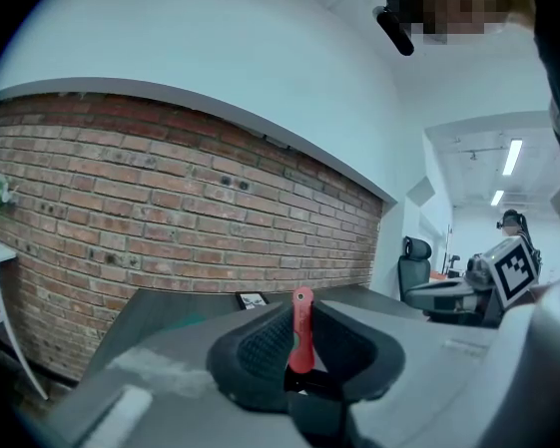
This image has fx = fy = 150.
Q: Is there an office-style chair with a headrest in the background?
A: Yes, there is.
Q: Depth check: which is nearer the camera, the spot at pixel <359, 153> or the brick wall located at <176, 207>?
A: brick wall located at <176, 207>
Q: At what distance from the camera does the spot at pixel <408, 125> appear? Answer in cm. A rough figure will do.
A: 91
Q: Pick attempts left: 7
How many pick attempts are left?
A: There are 7 pick attempts left.
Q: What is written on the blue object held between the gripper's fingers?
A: The object between the gripper's fingers is red or pinkish, not blue, and no writing can be made out on it.
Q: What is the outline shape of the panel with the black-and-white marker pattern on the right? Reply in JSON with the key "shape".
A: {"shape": "square"}
